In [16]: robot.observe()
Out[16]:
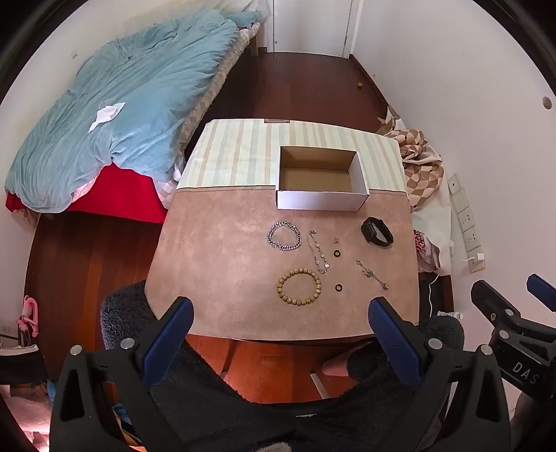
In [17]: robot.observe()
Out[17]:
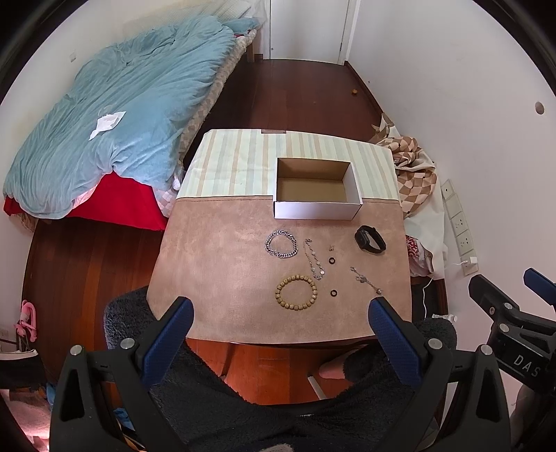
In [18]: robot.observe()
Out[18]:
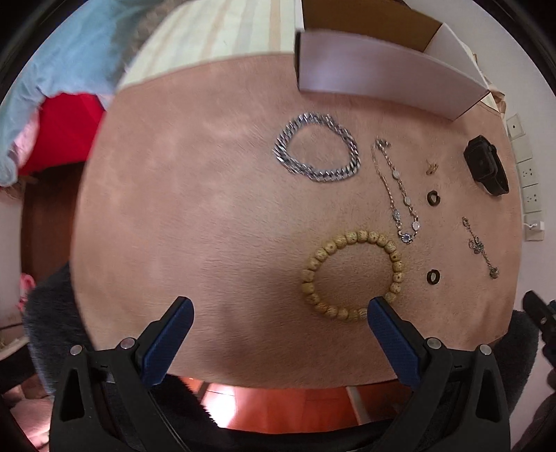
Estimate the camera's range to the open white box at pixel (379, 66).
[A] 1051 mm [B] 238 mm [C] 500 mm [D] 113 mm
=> D
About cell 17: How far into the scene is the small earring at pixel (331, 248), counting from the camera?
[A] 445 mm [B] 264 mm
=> A
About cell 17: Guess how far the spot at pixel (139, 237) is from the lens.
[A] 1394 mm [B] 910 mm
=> B
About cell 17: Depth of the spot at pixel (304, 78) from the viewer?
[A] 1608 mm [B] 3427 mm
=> A
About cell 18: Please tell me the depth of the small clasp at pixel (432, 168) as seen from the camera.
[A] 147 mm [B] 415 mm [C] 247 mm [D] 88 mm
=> A
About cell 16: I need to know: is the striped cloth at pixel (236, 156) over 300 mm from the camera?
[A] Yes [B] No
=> A
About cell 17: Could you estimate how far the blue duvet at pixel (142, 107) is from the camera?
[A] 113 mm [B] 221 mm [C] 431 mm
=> C
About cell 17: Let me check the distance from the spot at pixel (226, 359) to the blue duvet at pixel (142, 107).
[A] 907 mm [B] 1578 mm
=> A
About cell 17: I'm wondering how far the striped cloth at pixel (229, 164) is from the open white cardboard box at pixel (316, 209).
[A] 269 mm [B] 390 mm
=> A
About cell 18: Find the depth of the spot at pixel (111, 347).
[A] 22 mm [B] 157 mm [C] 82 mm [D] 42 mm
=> B
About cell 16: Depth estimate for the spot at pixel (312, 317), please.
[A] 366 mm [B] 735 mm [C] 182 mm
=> A
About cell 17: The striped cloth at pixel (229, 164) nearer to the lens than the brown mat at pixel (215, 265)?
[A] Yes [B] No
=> B
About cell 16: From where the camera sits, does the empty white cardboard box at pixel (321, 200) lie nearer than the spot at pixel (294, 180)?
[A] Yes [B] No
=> A
